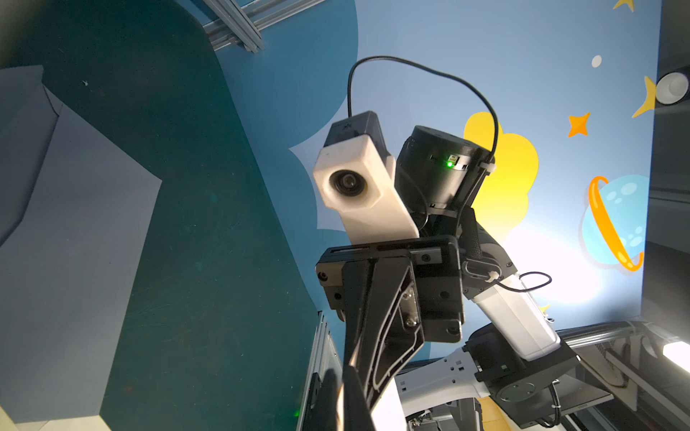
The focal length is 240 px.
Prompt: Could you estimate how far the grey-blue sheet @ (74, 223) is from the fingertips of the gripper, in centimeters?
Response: 23.6 cm

